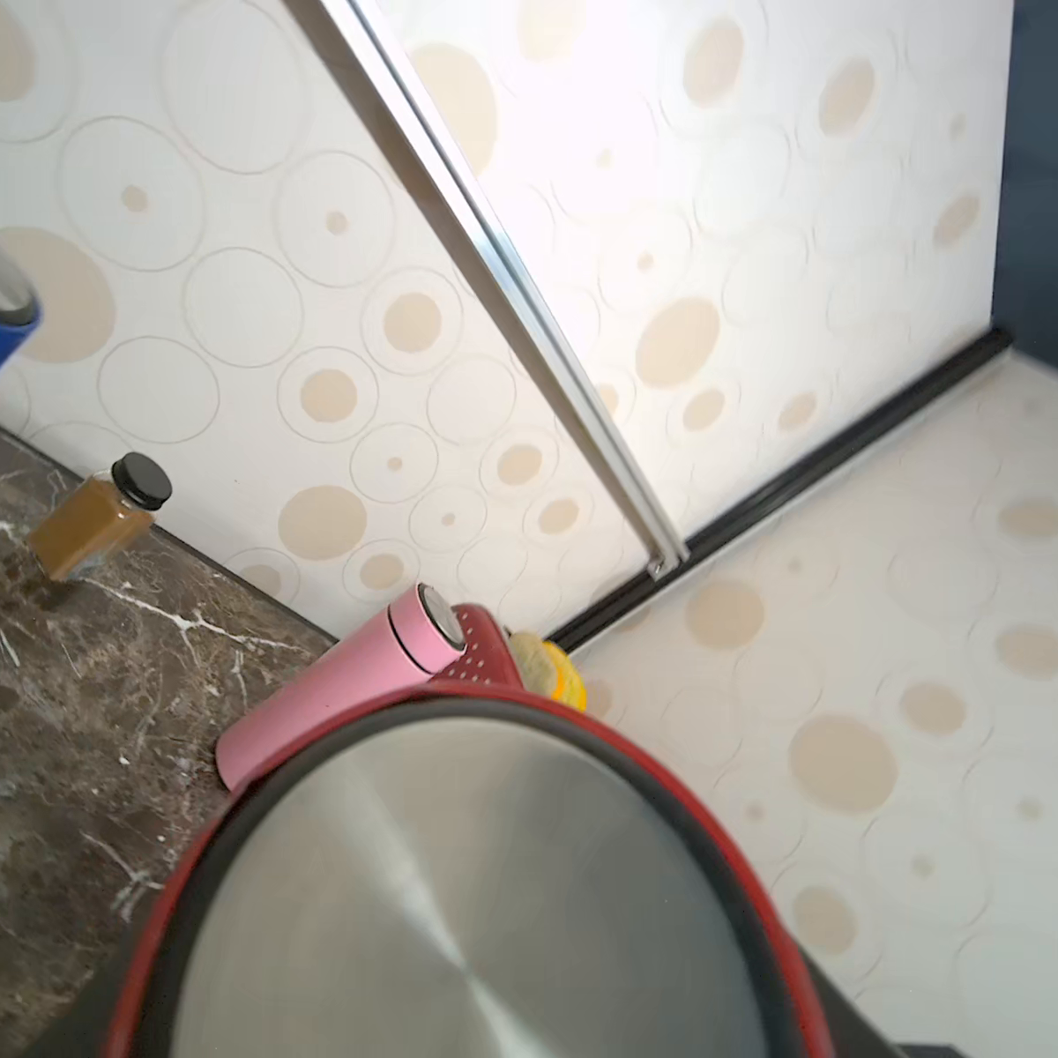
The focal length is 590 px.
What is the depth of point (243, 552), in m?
0.706
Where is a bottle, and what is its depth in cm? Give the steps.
Location: (103, 516)
Edge pixels: (38, 560), (163, 471)
Apparent span = sqrt((163 - 38)^2 + (560 - 471)^2) = 153 px
Real span: about 11.2 cm
Depth = focal length * real span / apparent span = 590 * 11.2 / 153 = 43.2 cm
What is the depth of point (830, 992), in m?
0.067
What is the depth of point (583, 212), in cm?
56.6
